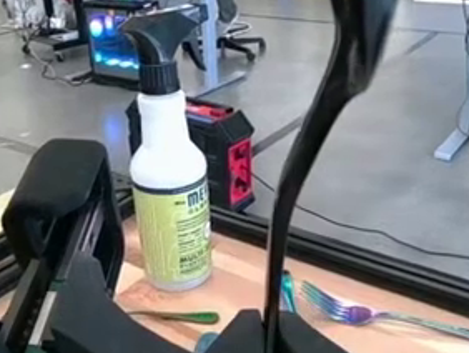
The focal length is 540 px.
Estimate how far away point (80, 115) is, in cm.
308.5
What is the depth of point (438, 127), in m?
2.756
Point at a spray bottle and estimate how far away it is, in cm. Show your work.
Location: (167, 169)
Opposite edges: (160, 10), (173, 291)
Size in pixels = √((173 − 160)² + (291 − 10)²) = 281 px
True size ≈ 24.5 cm
Distance from the camera = focal length × true size / size in pixels = 540 × 24.5 / 281 = 47.1 cm
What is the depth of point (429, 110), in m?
2.937
